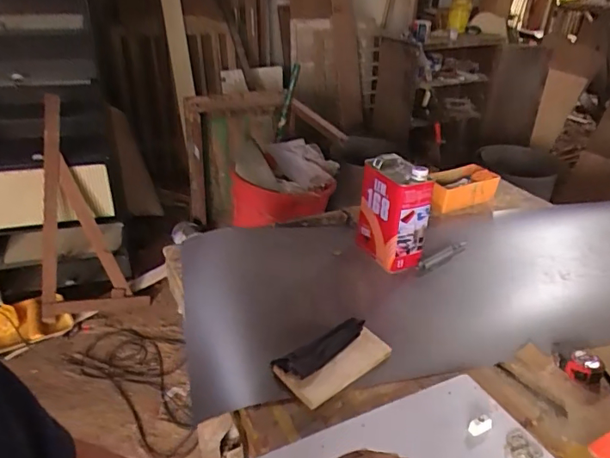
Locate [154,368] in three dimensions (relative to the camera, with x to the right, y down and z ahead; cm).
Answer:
(-65.9, 61.2, 213.3)

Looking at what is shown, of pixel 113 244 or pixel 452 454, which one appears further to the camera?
pixel 113 244

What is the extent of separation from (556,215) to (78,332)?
2149 millimetres

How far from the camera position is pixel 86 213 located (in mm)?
2399

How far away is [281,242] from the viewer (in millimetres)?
1339

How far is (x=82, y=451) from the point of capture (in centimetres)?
46.1

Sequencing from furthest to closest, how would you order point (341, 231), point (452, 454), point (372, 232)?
point (341, 231) > point (372, 232) > point (452, 454)

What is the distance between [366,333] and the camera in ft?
3.18

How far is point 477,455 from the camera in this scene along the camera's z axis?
75.7cm

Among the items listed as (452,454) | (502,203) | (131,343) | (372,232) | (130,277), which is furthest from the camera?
(130,277)

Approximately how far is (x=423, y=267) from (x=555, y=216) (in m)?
0.71

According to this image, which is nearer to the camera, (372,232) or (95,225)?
(372,232)

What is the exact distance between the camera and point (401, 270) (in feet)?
4.14

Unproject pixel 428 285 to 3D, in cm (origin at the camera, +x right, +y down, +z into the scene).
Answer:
(29.3, 13.3, 115.2)

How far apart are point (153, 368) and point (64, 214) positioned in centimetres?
89.0

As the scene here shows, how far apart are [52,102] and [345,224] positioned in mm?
1568

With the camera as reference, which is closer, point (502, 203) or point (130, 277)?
point (502, 203)

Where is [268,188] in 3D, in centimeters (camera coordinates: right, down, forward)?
(-17.1, -18.5, 225.3)

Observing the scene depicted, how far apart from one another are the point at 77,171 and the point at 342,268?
1656 millimetres

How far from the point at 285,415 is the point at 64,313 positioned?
6.262 ft

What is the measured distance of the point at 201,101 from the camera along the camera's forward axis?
111.49 inches

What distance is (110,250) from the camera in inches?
97.13

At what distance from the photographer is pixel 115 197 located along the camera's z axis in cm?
244.3
